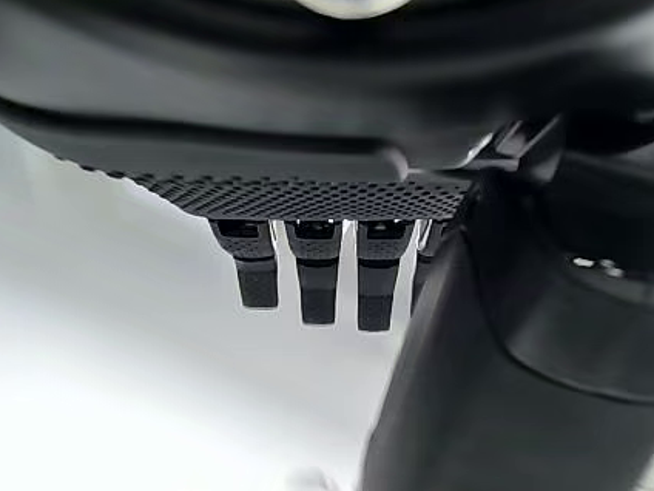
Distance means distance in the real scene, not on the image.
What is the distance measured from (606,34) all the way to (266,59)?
1.35 inches

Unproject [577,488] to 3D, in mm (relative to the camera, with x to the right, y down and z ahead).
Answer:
(37, 36, 63)

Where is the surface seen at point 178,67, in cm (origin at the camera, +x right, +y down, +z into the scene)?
(-1.6, -1.9, 5.7)

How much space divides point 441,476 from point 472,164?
0.048 m

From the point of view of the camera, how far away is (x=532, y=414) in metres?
0.060

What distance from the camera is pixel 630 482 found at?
0.061 m

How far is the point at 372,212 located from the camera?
0.089 meters

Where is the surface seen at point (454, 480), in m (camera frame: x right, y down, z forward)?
(0.020, 0.037, 0.068)

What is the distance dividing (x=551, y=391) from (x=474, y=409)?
0.035 ft

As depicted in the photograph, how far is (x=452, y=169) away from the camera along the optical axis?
0.222 ft

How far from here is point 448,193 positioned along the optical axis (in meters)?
0.078

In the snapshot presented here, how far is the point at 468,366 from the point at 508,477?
0.065 ft

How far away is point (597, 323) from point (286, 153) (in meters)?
0.045

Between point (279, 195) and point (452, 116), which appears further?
point (279, 195)

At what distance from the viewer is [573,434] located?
6.0cm

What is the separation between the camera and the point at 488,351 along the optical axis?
0.197 feet

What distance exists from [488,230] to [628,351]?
0.023 m

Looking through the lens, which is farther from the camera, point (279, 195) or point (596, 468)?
point (279, 195)

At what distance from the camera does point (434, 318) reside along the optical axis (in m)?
0.068

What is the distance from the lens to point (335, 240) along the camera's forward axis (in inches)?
5.57
